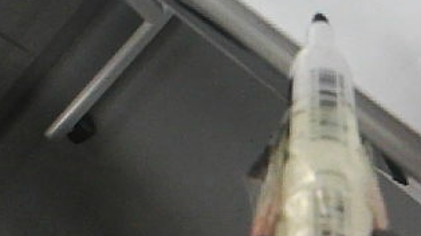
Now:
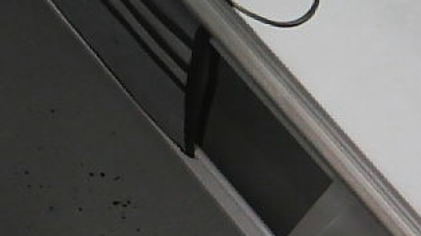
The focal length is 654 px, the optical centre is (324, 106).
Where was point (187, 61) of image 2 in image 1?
hidden
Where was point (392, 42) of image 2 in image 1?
out of view
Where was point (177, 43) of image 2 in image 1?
hidden
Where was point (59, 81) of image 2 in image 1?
[269, 109]
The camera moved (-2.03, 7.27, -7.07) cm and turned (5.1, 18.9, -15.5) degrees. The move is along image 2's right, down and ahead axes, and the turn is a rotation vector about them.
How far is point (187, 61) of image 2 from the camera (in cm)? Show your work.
In image 1: hidden, so can't triangulate
Depth ≈ 51.6 cm
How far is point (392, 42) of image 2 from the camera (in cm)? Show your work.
In image 1: out of view, so can't triangulate
Depth ≈ 30.9 cm
